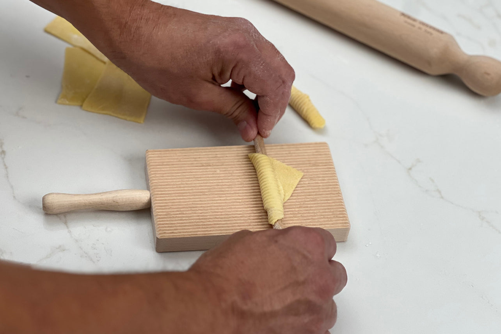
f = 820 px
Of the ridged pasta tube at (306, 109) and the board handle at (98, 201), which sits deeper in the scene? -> The ridged pasta tube is the more distant one.
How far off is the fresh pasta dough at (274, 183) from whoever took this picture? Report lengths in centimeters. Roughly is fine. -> 55 cm.
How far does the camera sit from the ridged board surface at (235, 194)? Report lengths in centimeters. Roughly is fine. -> The depth is 56 cm.
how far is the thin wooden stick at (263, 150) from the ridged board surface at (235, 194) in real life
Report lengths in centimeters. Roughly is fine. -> The distance is about 4 cm.
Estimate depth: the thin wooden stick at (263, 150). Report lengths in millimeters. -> That's 578 mm.
